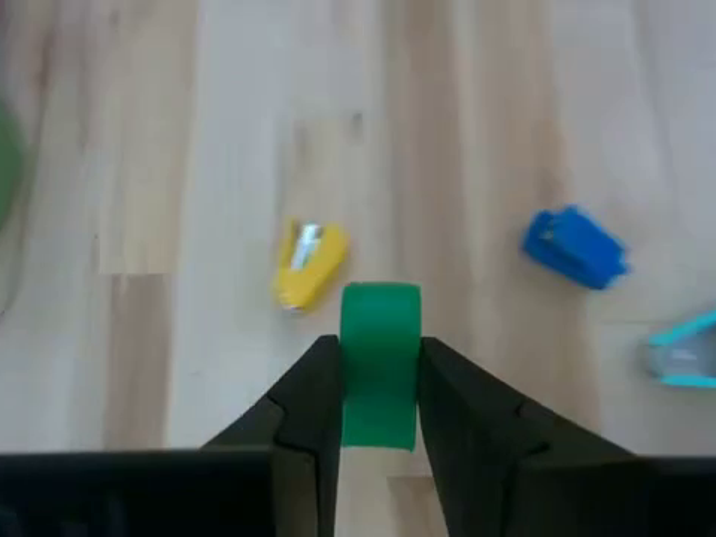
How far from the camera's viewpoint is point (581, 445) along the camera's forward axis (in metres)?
0.061

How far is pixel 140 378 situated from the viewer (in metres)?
0.199

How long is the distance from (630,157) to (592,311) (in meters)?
0.075

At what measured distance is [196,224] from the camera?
0.710 ft

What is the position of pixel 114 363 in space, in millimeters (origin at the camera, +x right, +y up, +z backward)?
(-104, -40, -200)

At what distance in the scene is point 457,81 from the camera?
0.767 feet

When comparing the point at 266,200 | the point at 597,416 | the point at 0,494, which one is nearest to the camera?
the point at 0,494

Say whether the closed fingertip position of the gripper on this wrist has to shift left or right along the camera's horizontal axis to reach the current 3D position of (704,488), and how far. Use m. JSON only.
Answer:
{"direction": "right", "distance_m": 0.019}

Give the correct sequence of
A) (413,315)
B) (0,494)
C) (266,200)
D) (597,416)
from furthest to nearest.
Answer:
(266,200)
(597,416)
(413,315)
(0,494)

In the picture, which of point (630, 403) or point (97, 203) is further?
point (97, 203)

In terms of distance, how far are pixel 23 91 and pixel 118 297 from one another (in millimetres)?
123

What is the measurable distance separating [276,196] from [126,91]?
0.097 metres

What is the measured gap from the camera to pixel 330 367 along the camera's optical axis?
0.285 feet

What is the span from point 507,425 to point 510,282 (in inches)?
5.87

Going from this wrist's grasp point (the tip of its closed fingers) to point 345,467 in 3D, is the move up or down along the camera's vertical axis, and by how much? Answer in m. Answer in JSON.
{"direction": "down", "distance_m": 0.059}

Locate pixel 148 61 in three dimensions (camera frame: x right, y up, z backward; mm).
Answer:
(-106, 104, -239)

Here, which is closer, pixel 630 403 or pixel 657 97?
pixel 630 403

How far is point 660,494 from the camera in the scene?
0.037 meters

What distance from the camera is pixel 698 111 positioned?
227 mm

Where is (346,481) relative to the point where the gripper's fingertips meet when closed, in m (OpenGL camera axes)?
(-0.011, -0.063, -0.079)

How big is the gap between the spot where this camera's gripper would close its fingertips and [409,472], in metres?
0.100

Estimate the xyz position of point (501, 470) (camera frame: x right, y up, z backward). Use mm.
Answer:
(18, -26, -62)

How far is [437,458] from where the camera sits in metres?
0.088

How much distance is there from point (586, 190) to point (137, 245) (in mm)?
203

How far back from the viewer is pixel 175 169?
0.224 m

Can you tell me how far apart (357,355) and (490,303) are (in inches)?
4.62

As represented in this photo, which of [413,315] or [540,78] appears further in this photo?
[540,78]
